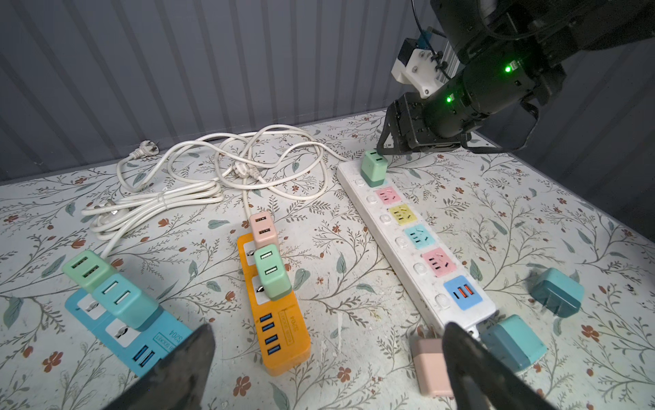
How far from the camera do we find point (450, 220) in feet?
1.304

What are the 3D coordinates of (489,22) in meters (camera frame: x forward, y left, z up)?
(0.207, -0.145, 0.153)

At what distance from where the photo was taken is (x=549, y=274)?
1.009 ft

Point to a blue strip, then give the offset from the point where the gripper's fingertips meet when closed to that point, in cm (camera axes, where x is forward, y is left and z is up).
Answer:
(148, 341), offset (13.2, 17.6, -7.5)

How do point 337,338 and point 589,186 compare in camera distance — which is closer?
point 337,338

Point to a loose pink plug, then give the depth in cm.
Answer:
(431, 366), 23.8 cm

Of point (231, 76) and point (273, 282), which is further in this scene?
point (231, 76)

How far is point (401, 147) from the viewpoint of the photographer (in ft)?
1.017

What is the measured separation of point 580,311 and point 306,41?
631 mm

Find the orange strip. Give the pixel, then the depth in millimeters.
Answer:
(280, 337), 236 millimeters

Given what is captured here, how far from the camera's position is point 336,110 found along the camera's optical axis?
0.646 metres

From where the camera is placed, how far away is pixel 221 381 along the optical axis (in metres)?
0.234

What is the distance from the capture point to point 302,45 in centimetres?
50.2

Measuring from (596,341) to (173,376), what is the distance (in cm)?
44.2

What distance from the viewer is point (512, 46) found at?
0.201 meters

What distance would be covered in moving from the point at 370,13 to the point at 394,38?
97mm

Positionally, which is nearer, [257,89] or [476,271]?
[476,271]

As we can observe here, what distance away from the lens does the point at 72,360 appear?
23.8cm

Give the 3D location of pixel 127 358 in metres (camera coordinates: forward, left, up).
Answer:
(0.217, 0.190, -0.136)

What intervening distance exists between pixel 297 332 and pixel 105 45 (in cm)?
51.1
